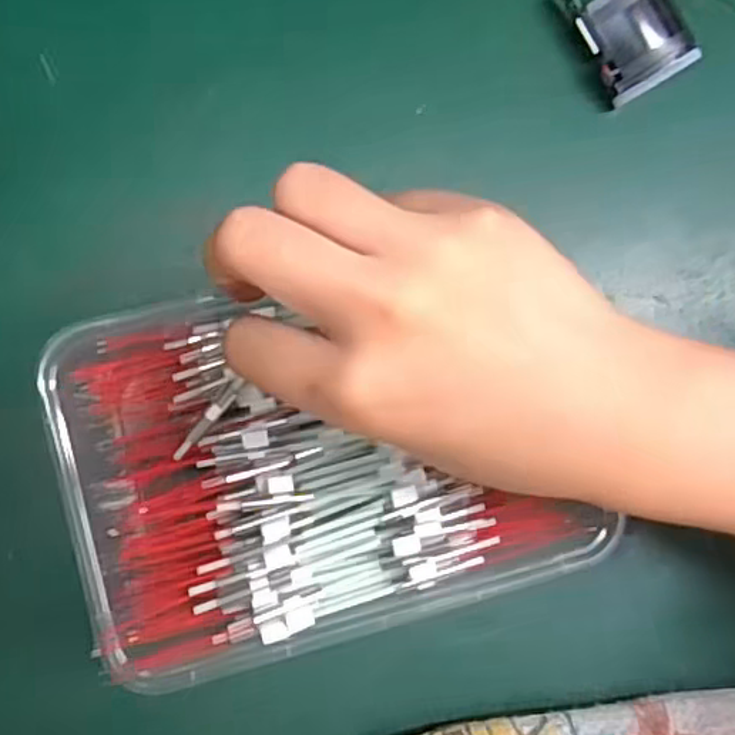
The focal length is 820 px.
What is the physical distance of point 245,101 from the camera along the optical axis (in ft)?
1.055

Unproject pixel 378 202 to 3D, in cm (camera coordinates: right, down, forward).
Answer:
(0.2, -4.0, 19.7)

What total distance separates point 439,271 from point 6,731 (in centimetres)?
22.4

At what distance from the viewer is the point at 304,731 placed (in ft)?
0.994

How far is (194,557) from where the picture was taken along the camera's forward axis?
10.11 inches

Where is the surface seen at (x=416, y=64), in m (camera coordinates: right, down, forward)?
(0.019, -0.119, 0.322)

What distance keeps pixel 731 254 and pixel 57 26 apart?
27.7 centimetres

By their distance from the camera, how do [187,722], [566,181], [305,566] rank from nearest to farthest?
1. [305,566]
2. [187,722]
3. [566,181]

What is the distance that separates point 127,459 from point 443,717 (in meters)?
0.152

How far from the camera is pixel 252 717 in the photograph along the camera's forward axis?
0.987 ft

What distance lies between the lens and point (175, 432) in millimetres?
265

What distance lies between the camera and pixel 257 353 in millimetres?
205

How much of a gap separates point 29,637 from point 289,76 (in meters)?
0.233

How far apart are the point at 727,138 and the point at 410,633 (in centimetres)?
23.5

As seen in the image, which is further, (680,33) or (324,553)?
(680,33)

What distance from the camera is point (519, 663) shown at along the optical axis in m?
0.314

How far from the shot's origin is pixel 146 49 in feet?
1.019

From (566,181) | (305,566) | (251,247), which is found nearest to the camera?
(251,247)

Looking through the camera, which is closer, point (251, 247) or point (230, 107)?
point (251, 247)

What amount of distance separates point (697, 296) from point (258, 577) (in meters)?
0.206

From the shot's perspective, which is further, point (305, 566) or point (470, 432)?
point (305, 566)

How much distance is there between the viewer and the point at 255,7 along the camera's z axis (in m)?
0.320

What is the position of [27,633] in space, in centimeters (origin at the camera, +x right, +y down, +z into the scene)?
(-12.1, 9.5, 29.0)
